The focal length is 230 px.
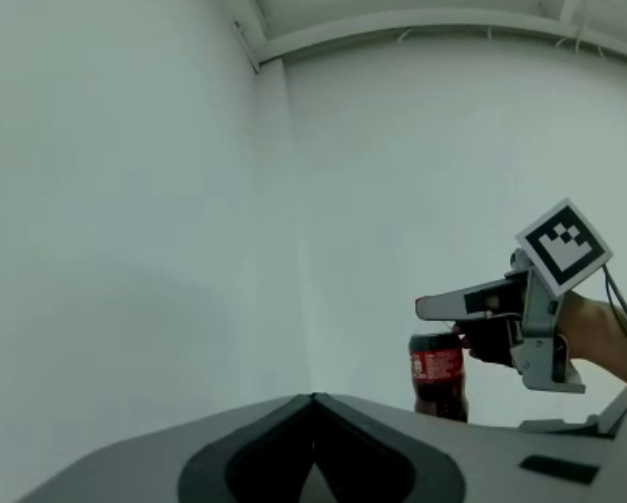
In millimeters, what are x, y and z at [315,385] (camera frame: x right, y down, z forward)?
(7, 377, 600)

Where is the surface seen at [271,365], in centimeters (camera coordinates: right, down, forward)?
(-11.5, 31.3, 59.5)

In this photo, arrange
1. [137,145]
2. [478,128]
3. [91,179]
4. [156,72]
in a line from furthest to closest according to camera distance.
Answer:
[478,128] > [156,72] > [137,145] > [91,179]

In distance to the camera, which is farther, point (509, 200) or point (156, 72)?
point (509, 200)

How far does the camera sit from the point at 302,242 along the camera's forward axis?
76.4 cm

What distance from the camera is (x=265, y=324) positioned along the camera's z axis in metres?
0.640

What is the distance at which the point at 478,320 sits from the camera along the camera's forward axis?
0.205 metres

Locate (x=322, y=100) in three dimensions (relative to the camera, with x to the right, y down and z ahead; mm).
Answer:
(48, -704, 1004)

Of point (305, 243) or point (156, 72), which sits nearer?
point (156, 72)

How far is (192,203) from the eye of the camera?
1.543 feet

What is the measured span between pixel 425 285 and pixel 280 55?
4.801ft

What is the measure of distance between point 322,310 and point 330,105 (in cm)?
89.4

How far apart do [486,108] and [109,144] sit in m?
1.322

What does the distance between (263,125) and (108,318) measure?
0.963 metres

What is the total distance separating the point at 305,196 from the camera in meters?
0.826

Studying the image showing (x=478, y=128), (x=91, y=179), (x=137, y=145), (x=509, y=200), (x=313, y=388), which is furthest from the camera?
(x=478, y=128)

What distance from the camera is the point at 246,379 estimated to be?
20.02 inches

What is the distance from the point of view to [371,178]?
0.810 metres

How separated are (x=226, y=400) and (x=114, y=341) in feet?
0.920

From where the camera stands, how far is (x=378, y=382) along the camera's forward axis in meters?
0.585

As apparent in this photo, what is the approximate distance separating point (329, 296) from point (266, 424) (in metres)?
0.625

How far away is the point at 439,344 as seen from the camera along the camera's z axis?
9.51 inches

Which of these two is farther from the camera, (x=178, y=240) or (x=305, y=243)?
(x=305, y=243)
